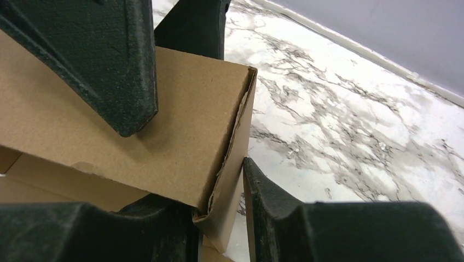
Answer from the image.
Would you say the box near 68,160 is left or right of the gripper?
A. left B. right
A.
